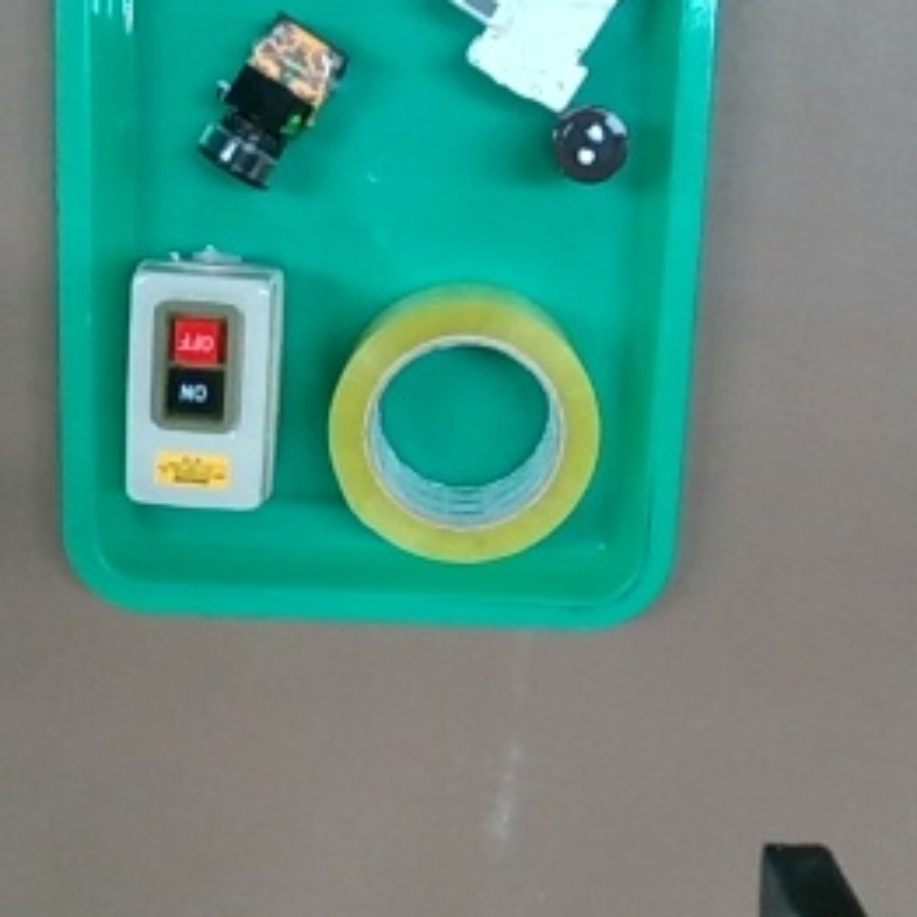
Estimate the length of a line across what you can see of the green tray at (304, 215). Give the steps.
True span ≈ 26.2 cm
Opposite edges: (58, 206), (698, 232)
Span in the image = √((698 − 58)² + (232 − 206)²) = 641 px
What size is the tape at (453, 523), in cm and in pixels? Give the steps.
True span ≈ 11.5 cm
Opposite edges: (465, 285), (465, 561)
Span in the image = 561 − 285 = 276 px
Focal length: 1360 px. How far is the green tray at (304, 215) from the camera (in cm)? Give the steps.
Depth = focal length × true span ÷ span in the image = 1360 × 26.2 ÷ 641 = 55.6 cm
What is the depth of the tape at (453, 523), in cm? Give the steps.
Depth = focal length × true span ÷ span in the image = 1360 × 11.5 ÷ 276 = 56.7 cm
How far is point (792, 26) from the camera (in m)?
0.566
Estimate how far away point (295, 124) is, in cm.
55.0
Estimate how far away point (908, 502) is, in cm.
61.2
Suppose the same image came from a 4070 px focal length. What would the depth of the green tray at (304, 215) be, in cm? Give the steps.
Depth = focal length × true span ÷ span in the image = 4070 × 26.2 ÷ 641 = 166.4 cm
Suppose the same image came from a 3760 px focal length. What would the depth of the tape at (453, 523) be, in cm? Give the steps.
Depth = focal length × true span ÷ span in the image = 3760 × 11.5 ÷ 276 = 156.7 cm
